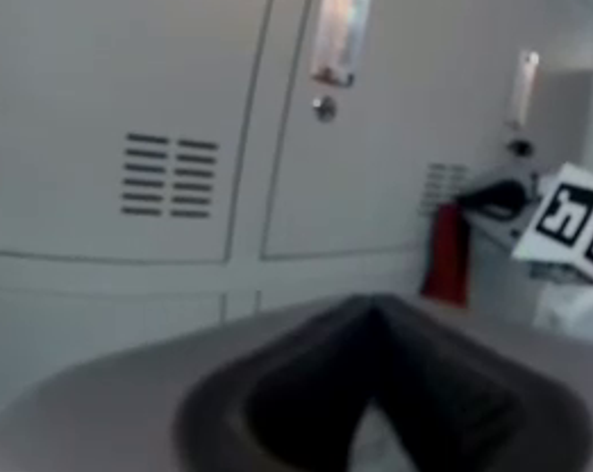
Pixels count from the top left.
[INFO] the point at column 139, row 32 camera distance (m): 0.205
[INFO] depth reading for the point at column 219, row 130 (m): 0.256
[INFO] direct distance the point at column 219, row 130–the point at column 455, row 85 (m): 0.256
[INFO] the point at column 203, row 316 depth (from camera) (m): 0.321
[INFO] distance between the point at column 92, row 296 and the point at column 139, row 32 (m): 0.206
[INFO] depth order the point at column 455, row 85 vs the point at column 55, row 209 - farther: point at column 455, row 85
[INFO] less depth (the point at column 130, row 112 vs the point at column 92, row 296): point at column 130, row 112
